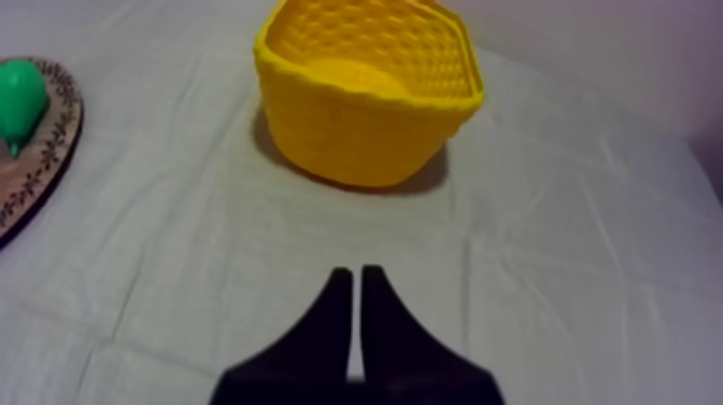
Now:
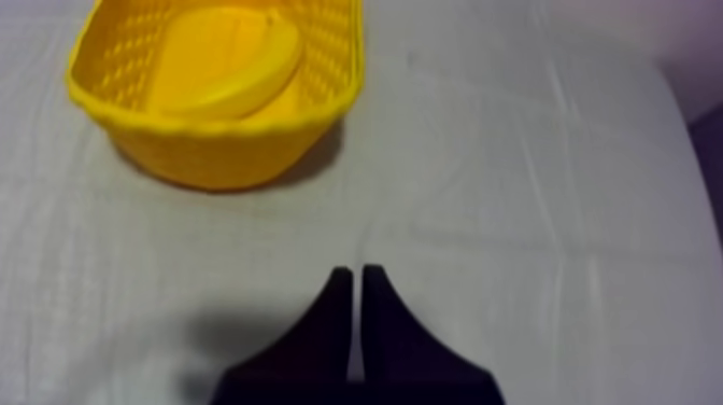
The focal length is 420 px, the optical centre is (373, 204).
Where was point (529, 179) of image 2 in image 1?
[594, 215]
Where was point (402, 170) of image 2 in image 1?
[497, 195]
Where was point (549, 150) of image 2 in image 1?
[606, 197]
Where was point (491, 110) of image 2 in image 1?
[559, 163]
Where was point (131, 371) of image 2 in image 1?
[251, 322]
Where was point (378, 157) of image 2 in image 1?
[477, 184]
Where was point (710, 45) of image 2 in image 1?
out of view
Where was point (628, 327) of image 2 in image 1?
[690, 341]
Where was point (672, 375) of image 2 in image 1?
out of view
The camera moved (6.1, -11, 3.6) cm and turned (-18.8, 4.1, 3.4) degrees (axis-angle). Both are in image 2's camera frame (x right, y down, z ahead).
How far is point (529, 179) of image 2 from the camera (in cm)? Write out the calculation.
Match in image 1: (594, 215)
Lens distortion: too large to triangulate
Depth by eye: about 35.6 cm
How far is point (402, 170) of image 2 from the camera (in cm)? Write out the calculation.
Match in image 1: (497, 195)
Lens distortion: small
Corrected for the turn = (497, 195) rotated by (18.8, -4.1, -3.4) degrees = (467, 45)
Shift in y = 45 - 170 = -125 px
Pixels from centre = 45 - 204 = -159 px
Depth = (focal length * move down - pixels from centre * move ahead) / shift = (420 * (-11) - (-159) * 3.6) / (-125) = (-4620 - (-572.4)) / (-125) = -4047.6 / (-125) = 32.4 cm
